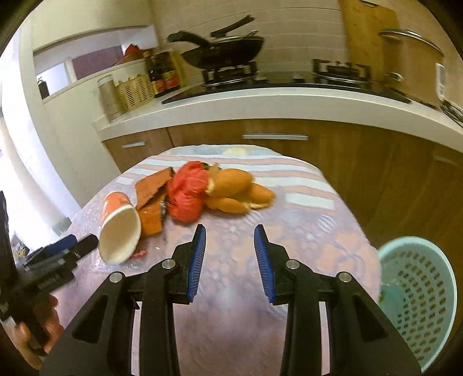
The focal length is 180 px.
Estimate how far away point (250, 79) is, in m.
0.525
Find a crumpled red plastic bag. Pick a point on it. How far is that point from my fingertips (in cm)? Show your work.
Where the fingertips would meet: pixel (232, 237), depth ~ 12.9 cm
Crumpled red plastic bag: pixel (188, 197), depth ~ 22.7 cm
Ahead = object depth - fingertip depth = 22.7 - 12.9 = 9.8 cm
Right of the fingertips ~ -5.6 cm
Down from the fingertips ~ -2.5 cm
Distance = sqrt(ahead**2 + right**2 + down**2) = sqrt(9.8**2 + (-5.6)**2 + (-2.5)**2) = 11.6 cm
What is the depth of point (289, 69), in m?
0.691
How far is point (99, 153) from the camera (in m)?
0.601
